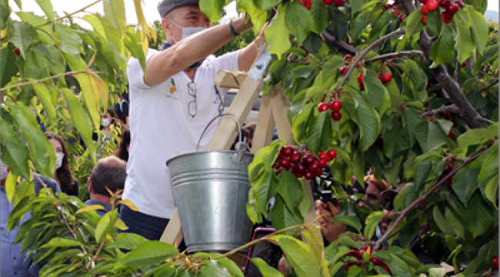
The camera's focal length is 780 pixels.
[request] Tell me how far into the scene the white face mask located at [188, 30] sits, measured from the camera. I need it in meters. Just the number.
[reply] 2.84
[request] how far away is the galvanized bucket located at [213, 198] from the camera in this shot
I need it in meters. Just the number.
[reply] 2.22
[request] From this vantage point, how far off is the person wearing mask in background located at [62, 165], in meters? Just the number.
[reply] 4.13
